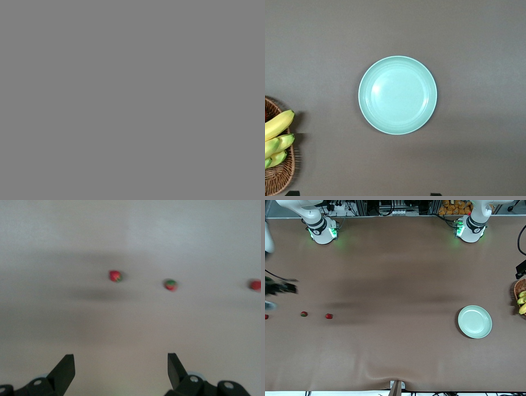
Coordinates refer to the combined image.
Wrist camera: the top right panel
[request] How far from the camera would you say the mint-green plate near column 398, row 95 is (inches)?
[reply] Roughly 22.6 in
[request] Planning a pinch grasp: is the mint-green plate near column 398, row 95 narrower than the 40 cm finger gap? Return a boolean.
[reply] True
